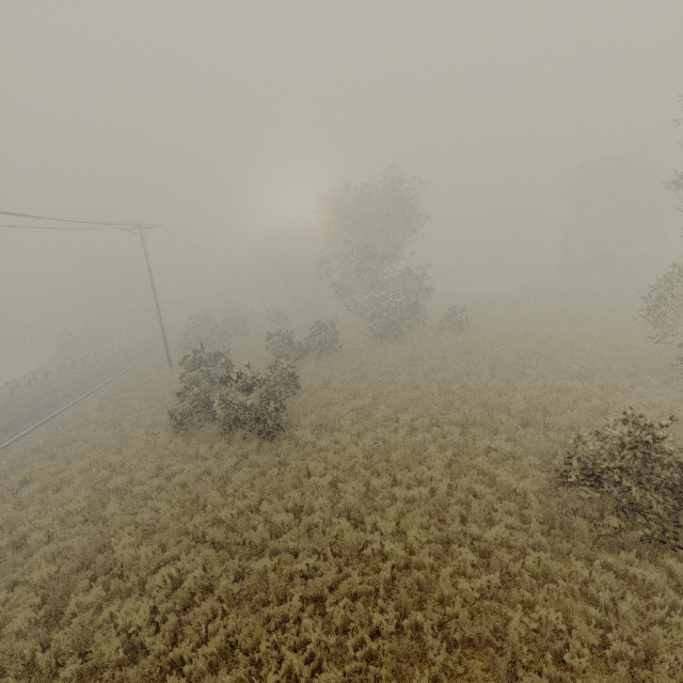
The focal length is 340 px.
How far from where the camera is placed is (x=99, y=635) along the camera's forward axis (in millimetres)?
7172

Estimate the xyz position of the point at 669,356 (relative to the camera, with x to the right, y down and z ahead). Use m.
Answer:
(17.36, 0.82, 18.06)

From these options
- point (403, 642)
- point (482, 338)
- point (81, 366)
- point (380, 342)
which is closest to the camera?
point (403, 642)

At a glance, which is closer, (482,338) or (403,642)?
(403,642)

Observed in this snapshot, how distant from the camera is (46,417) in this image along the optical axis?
21.6m

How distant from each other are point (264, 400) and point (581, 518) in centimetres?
1138

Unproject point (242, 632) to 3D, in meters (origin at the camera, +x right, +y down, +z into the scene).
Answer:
(-1.95, 5.76, 6.76)

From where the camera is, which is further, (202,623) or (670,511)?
(670,511)

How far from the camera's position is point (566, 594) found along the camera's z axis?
23.4ft

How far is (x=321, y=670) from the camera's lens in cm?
635

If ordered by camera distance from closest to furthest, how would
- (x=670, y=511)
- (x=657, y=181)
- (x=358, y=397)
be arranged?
(x=670, y=511)
(x=358, y=397)
(x=657, y=181)

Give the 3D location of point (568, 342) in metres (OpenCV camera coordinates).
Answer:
(14.72, 0.03, 22.17)

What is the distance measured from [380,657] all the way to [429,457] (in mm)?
6633

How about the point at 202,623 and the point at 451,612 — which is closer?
the point at 451,612

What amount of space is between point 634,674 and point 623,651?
345 mm

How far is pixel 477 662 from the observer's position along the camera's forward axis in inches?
246
